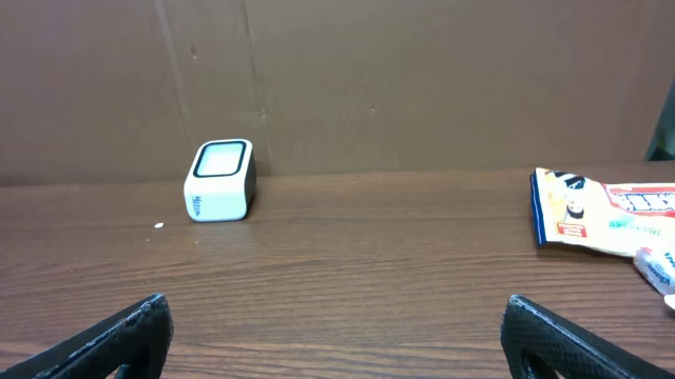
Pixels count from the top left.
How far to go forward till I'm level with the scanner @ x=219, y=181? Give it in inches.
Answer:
About 15.0 inches
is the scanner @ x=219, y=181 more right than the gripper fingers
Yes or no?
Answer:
No
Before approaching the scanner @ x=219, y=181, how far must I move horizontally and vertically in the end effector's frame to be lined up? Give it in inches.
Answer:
6.6 inches left, then 4.9 inches down
